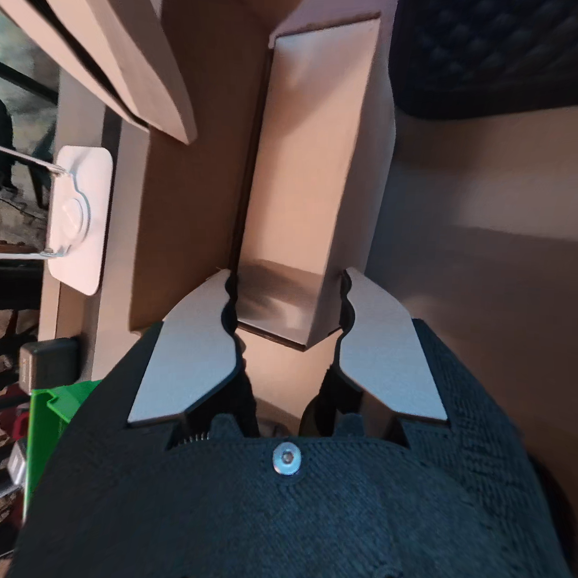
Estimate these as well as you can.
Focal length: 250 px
> In this picture, how far from the camera is the point at [276, 27]? Answer in a sentence.
The point at [276, 27] sits 11.4 cm from the camera.
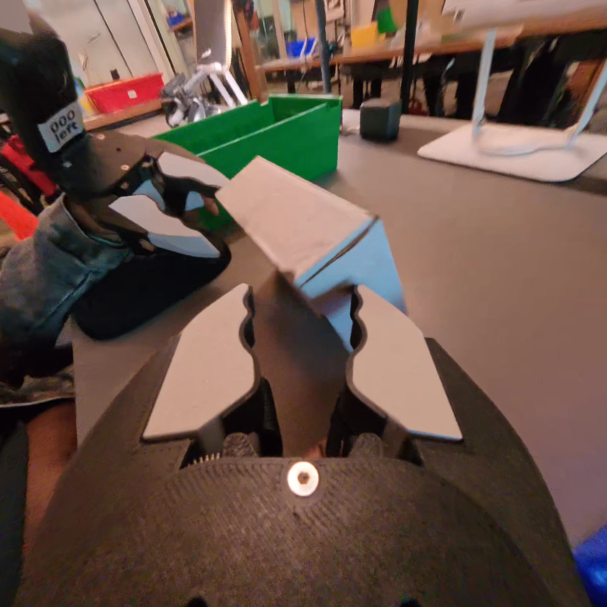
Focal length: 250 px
> In this picture, how far from the camera is the denim sleeve near [49, 269]? Answer in a sentence.
The denim sleeve near [49, 269] sits 26.9 cm from the camera.
